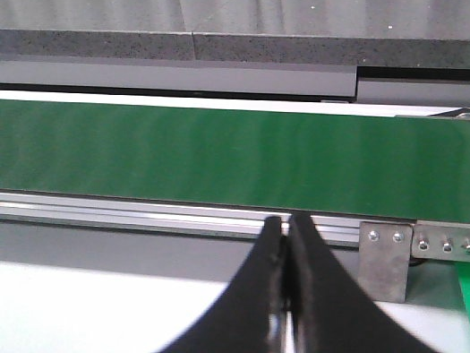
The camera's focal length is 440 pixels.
(1) I'm wondering whether the metal bracket is less wide than 3 inches.
Solution: Yep.
(2) Report the depth value at the metal bracket.
Solution: 11.7 inches.
